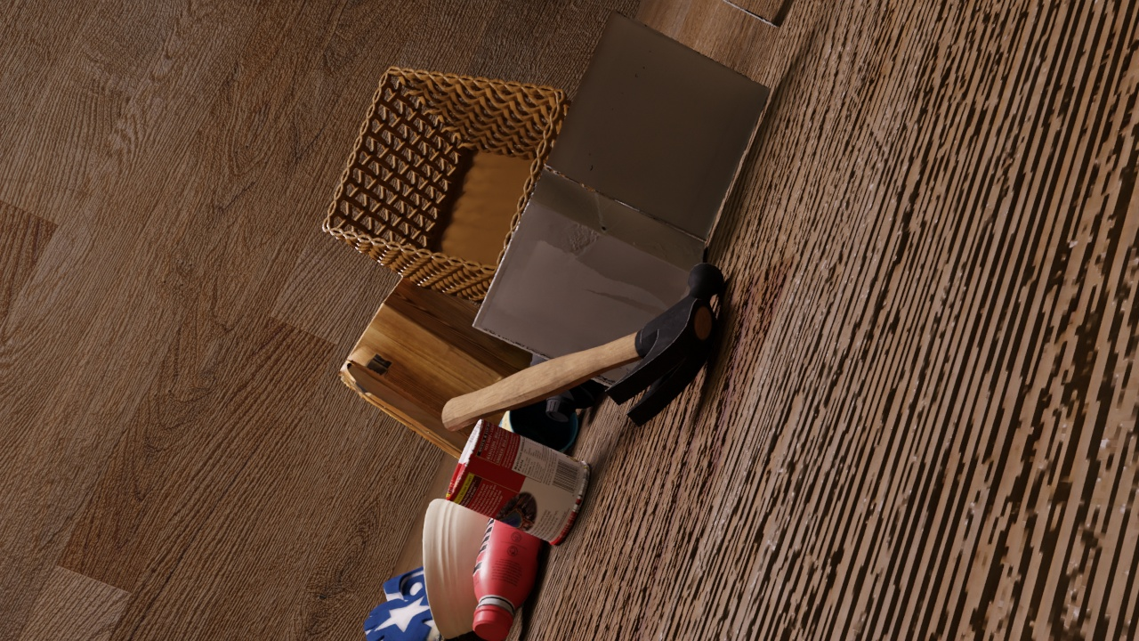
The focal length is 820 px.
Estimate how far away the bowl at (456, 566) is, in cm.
90.3
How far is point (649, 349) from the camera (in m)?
0.68
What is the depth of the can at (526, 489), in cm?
80.3
